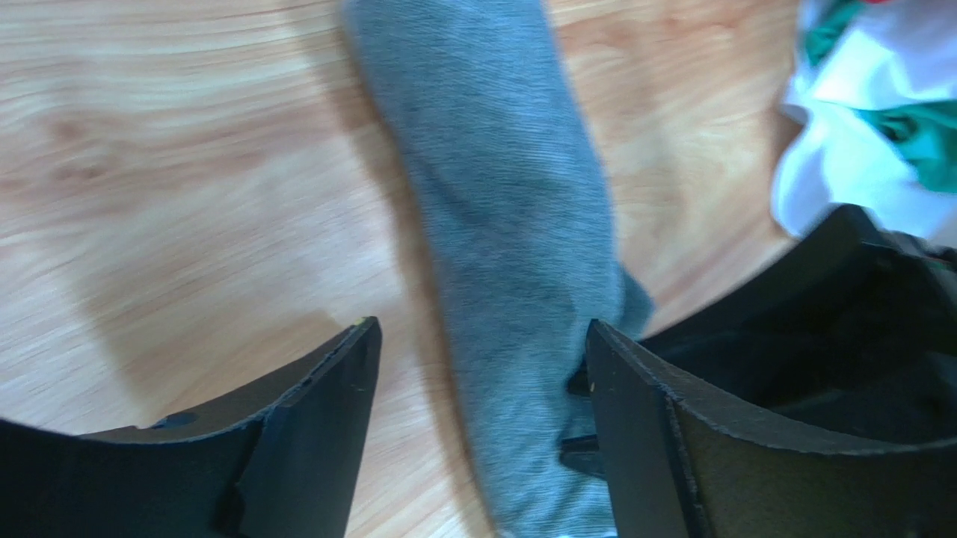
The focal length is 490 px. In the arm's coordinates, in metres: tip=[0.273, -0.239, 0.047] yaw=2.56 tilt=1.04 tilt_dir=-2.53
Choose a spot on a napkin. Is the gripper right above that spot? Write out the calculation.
Napkin: pixel (505, 224)
Spot straight below the gripper: (425, 328)
Offset right in the picture: about 0.020 m
Offset up in the picture: about 0.038 m
Picture right, in the arm's axes = (cos(yaw), sin(yaw)) = (cos(2.56), sin(2.56)) = (-0.836, 0.549)
Picture up, in the arm's axes = (-sin(yaw), cos(yaw)) = (-0.549, -0.836)
Move = offset right * picture right + offset up * picture up = 0.020 * (-0.836, 0.549) + 0.038 * (-0.549, -0.836) = (-0.038, -0.021) m
Goal = tip + move = (0.273, -0.239) + (-0.038, -0.021) = (0.235, -0.260) m
Distance to move = sqrt((-0.038)^2 + (-0.021)^2) = 0.043 m
Lined up (within 0.02 m)? 0.043 >= 0.02, so no
